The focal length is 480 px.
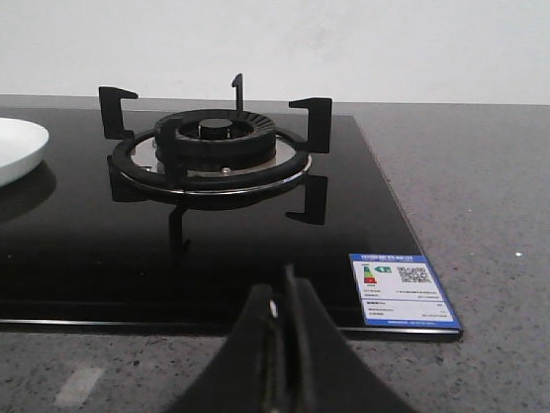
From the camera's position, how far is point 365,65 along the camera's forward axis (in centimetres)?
68.2

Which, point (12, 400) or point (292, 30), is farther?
point (292, 30)

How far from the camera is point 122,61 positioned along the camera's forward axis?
27.04 inches

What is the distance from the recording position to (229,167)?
1.295 ft

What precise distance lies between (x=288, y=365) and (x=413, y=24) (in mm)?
664

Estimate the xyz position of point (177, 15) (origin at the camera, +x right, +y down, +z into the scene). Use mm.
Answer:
(-134, -263, 661)

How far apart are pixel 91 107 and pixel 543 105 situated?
24.33 inches

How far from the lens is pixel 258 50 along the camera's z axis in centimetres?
67.7

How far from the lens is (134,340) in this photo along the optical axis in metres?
0.23

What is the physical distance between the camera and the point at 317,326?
8.6 cm

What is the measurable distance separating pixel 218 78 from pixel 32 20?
26.3 centimetres

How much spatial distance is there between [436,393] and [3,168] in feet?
1.13

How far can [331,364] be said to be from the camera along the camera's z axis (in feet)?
0.24

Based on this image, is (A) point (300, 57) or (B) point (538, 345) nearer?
(B) point (538, 345)

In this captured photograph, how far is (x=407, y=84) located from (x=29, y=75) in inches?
21.36

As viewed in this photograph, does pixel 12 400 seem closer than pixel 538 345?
Yes

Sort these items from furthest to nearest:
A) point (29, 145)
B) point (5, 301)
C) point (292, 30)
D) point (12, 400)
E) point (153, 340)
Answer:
point (292, 30) → point (29, 145) → point (5, 301) → point (153, 340) → point (12, 400)

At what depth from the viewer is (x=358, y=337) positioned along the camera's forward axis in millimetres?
233

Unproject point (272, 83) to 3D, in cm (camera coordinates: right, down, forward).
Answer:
(-0.4, -17.8, 69.4)

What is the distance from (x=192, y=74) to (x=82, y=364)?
544 mm

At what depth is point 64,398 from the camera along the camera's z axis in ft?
0.65

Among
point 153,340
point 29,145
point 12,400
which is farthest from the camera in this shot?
point 29,145

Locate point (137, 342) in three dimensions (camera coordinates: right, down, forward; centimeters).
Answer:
(-6.2, 6.1, 22.4)
